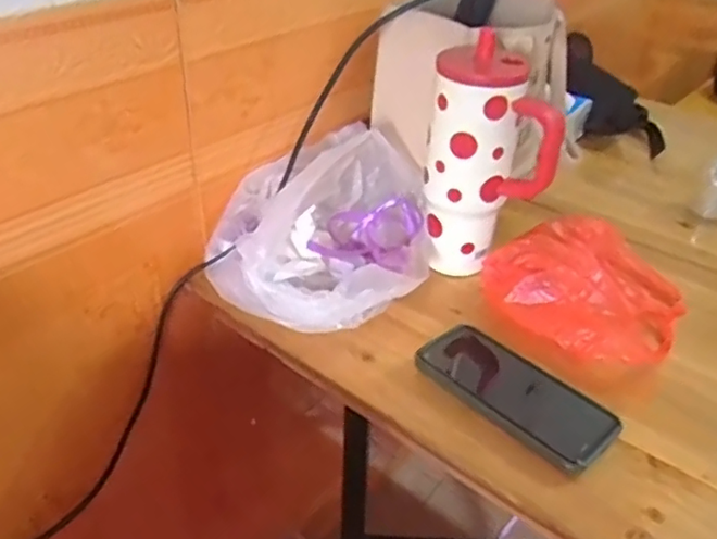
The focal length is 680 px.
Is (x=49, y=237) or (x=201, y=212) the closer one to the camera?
(x=49, y=237)

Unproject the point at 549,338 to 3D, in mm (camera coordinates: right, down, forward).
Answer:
(170, 62, 604)

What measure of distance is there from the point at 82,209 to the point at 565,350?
44.1cm

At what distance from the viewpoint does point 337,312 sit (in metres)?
0.594

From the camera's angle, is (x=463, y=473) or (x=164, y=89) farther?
(x=164, y=89)

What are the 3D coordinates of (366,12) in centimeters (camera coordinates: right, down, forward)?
(0.9, -28.1, 73.8)

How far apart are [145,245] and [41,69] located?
202 mm

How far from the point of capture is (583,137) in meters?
1.000

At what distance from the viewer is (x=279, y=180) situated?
707mm

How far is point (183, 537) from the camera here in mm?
924

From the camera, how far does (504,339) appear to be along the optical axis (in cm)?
61.4

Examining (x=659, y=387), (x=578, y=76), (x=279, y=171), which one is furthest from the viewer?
(x=578, y=76)

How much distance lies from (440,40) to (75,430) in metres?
0.539

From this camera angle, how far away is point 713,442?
1.743 ft

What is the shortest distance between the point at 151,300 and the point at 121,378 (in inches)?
3.48

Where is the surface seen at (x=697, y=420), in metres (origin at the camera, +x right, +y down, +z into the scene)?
(0.276, 0.122, 0.549)

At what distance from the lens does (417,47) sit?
72.0 cm

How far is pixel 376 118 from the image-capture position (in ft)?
2.593

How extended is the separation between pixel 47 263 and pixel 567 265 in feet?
1.519

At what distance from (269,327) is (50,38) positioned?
0.298 m

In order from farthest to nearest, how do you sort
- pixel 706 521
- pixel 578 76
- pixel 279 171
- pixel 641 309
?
1. pixel 578 76
2. pixel 279 171
3. pixel 641 309
4. pixel 706 521

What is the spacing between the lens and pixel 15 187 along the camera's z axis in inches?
20.60
